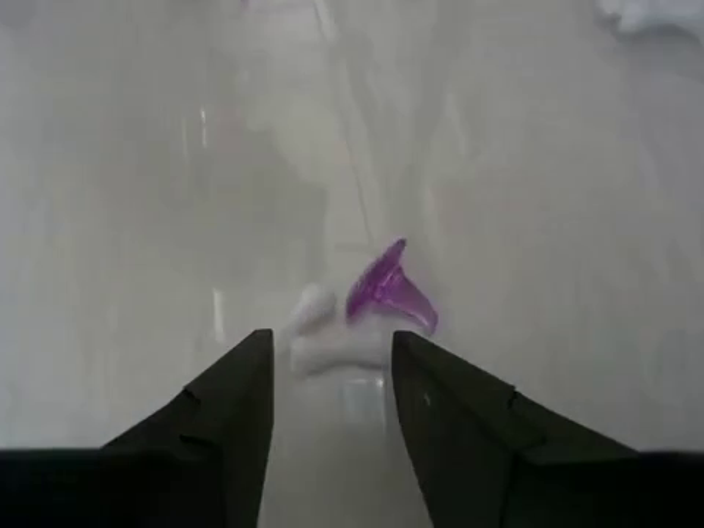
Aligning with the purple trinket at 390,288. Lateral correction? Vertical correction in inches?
right by 0.6 inches, up by 0.3 inches

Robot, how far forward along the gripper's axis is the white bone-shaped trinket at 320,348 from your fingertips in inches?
0.4 inches

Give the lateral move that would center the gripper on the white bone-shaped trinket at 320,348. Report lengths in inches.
left by 0.1 inches

